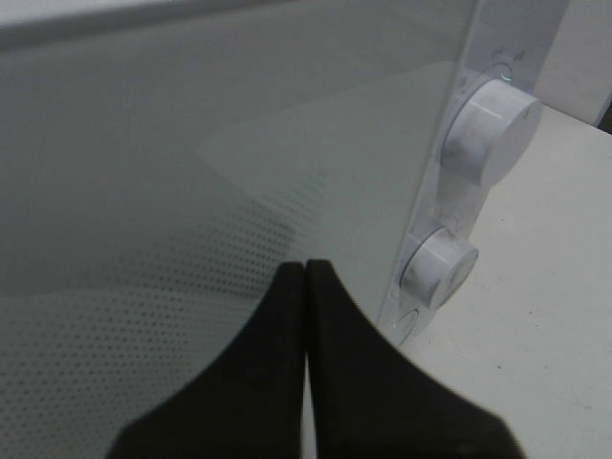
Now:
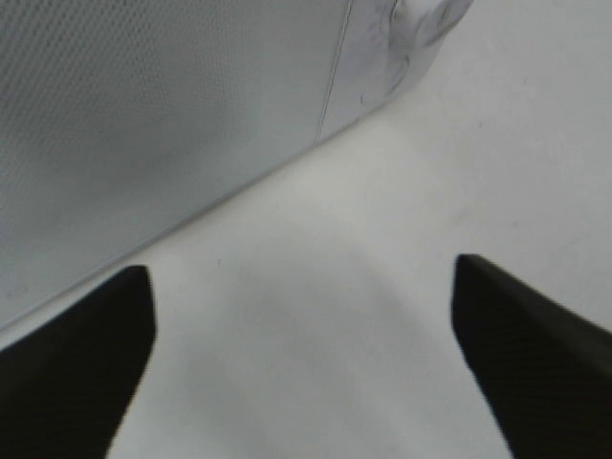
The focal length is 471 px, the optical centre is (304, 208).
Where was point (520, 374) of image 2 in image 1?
on the gripper
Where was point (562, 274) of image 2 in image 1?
out of view
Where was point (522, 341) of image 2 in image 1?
on the gripper
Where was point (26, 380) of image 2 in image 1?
on the gripper
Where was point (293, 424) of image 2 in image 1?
out of view
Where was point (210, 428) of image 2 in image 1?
out of view
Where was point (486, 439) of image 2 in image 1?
out of view
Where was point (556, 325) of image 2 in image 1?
on the gripper
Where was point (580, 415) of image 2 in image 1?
on the gripper
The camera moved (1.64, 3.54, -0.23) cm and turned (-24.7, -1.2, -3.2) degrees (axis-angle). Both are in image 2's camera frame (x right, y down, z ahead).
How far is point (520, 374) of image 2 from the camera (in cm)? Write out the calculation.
In image 1: it moves with the camera, so can't triangulate
Estimated depth: about 9.2 cm
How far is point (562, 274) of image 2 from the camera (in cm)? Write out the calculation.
In image 1: out of view, so can't triangulate
Estimated depth: about 28.4 cm
